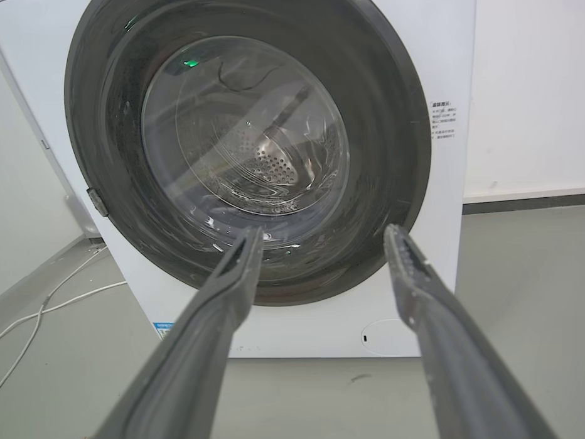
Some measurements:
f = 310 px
Q: Okay, the surface at column 435, row 106 versus the surface at column 233, row 388: which one's closer to the camera?
A: The surface at column 435, row 106
Q: How far into the scene is the surface at column 100, row 164, counting from the camera? No need to be exact.
A: Roughly 47 centimetres
Q: depth of the surface at column 105, row 59
No need to be exact.
A: Roughly 39 centimetres
Q: What is the distance between the camera and the surface at column 75, row 98? No need to be exact.
A: Roughly 42 centimetres
